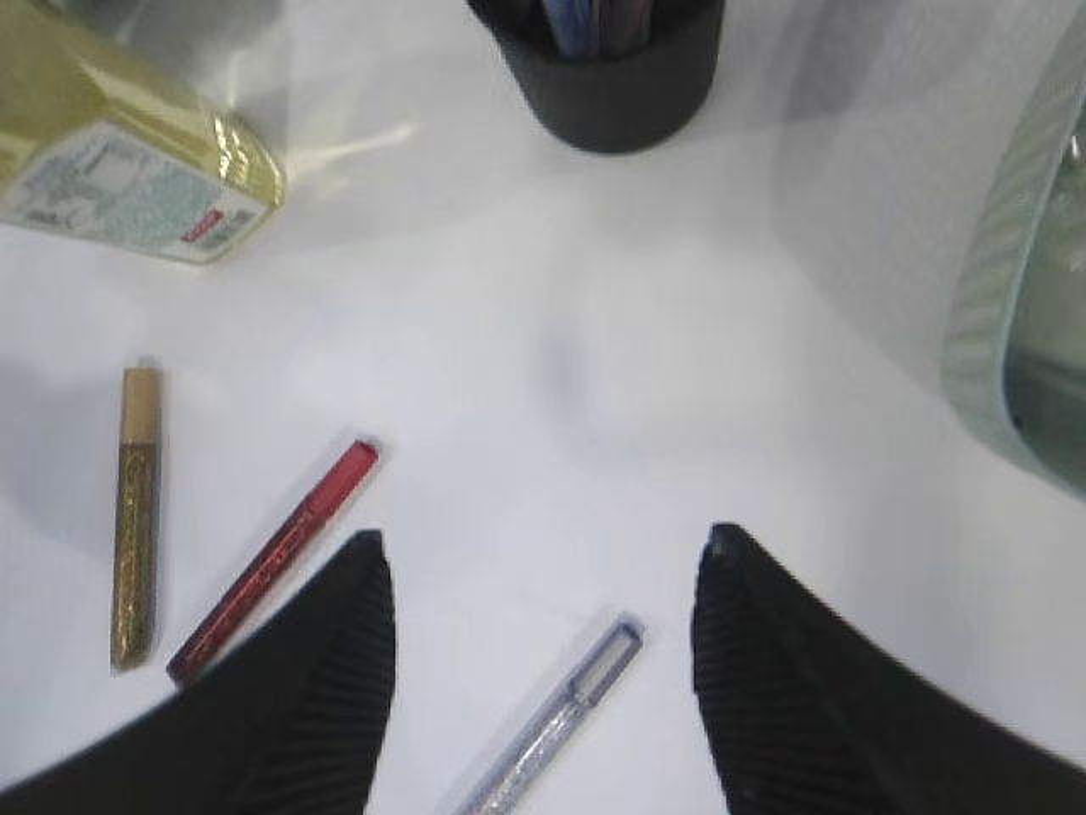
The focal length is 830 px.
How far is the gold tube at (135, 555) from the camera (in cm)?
35.1
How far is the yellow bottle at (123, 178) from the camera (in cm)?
28.0
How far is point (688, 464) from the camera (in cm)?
32.9
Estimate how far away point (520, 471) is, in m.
0.340
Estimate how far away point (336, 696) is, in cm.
9.1
